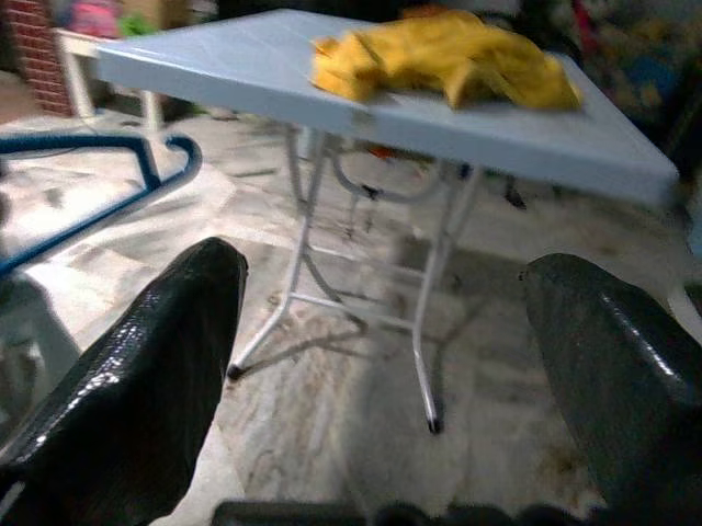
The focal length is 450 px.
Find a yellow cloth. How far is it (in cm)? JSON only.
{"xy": [462, 57], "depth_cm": 58.8}
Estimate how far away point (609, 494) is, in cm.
7.1
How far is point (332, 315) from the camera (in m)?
1.298
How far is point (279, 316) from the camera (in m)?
1.125
